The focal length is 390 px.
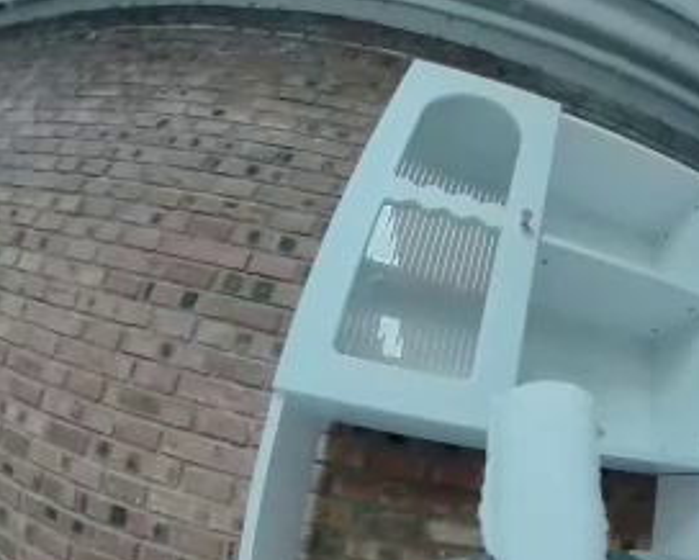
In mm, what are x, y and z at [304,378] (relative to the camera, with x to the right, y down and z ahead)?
(-58, 117, 492)

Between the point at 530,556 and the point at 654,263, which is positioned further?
the point at 654,263

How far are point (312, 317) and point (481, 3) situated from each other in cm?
119.1

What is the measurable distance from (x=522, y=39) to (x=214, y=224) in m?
1.11

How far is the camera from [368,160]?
630 millimetres

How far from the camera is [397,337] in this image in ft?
1.68

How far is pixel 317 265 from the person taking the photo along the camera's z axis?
0.56m

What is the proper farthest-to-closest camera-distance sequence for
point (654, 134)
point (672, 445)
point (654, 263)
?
point (654, 134) > point (654, 263) > point (672, 445)

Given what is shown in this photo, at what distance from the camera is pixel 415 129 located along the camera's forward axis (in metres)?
0.66

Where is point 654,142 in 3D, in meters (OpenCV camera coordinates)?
(0.965, -0.535, 1.038)

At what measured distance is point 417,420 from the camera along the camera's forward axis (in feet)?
1.51

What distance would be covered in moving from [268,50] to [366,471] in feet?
4.18

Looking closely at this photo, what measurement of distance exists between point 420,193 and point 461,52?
37.62 inches

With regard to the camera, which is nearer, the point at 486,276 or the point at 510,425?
the point at 510,425

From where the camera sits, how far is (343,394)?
475 mm

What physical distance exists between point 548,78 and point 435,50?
393 mm

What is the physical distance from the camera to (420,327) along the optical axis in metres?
0.51

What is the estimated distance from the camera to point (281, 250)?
94.7 centimetres

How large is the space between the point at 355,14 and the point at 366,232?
1.19 m

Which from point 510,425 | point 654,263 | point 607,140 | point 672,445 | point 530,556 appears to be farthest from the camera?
point 654,263

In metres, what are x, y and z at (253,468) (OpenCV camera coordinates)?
(-0.206, 0.348, 0.748)

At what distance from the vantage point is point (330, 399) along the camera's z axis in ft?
1.56

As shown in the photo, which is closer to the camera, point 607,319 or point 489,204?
point 489,204
